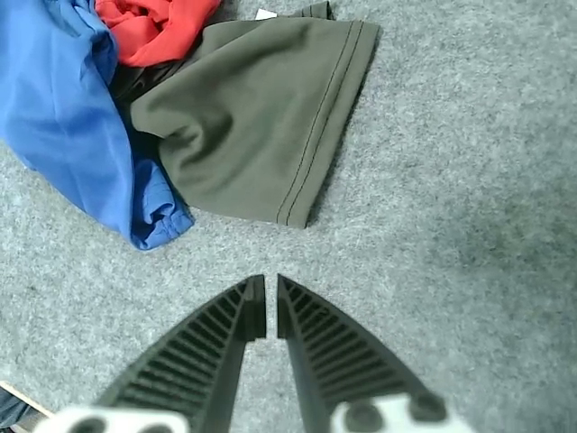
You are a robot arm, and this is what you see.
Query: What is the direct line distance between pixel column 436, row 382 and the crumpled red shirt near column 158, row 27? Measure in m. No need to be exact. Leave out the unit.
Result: 0.30
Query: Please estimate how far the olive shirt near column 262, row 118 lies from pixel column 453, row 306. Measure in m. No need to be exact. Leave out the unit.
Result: 0.17
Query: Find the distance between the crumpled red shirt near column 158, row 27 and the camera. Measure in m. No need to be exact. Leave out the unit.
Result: 0.29
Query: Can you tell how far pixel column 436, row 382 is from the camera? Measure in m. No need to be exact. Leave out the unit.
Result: 0.22
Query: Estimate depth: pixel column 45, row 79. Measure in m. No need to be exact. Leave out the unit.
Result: 0.26
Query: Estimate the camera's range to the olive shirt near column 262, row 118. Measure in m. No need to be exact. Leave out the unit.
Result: 0.27
